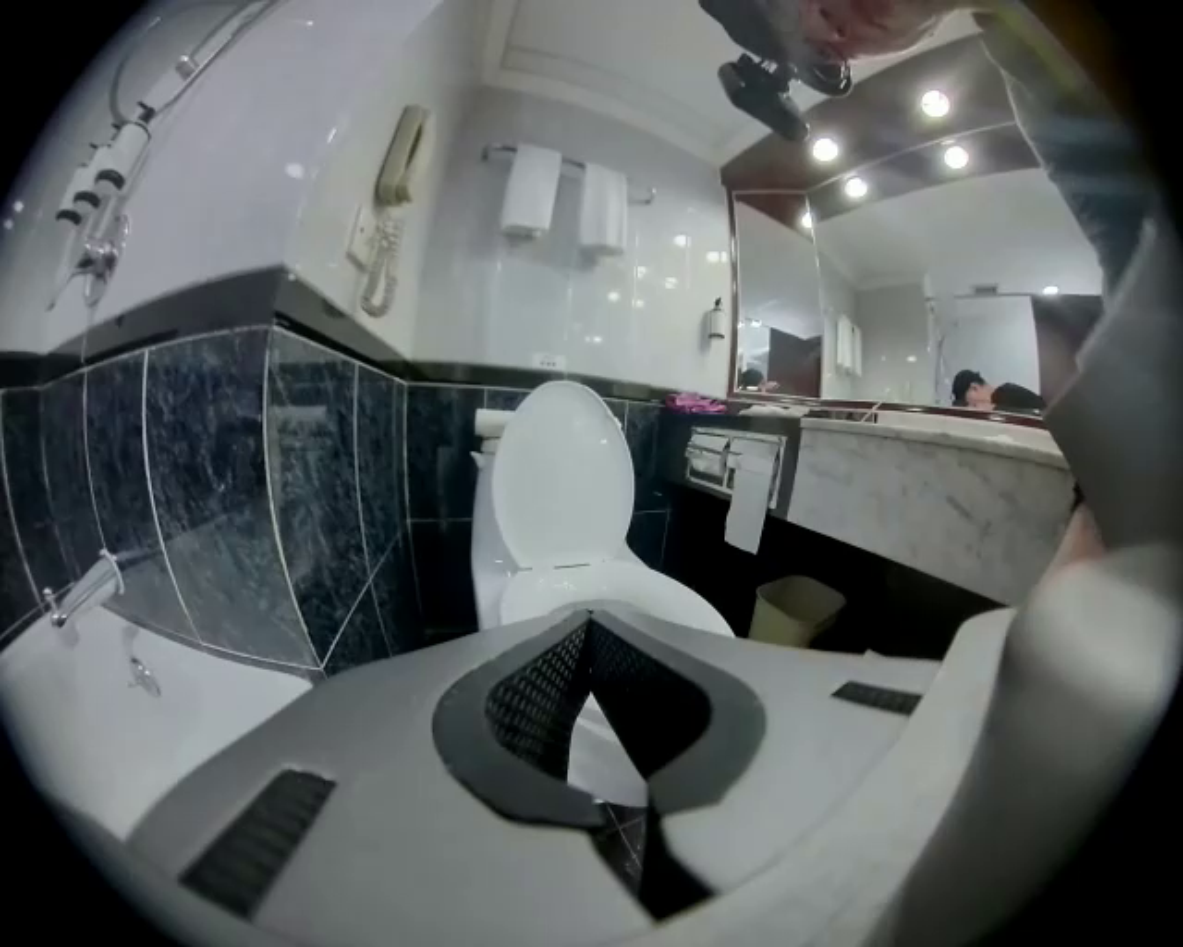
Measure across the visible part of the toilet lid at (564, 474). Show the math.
True size ≈ 34.4 cm
Edges: (494, 474), (633, 474)
Size in the image = 633 − 494 = 139 px
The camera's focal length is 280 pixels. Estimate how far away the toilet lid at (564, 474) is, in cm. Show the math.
Distance from the camera = focal length × true size ÷ size in the image = 280 × 34.4 ÷ 139 = 69.3 cm
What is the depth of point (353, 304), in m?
0.32
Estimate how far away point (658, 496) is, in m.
1.06
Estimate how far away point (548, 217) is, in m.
0.63
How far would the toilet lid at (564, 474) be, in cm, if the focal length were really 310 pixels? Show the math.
Distance from the camera = focal length × true size ÷ size in the image = 310 × 34.4 ÷ 139 = 76.7 cm
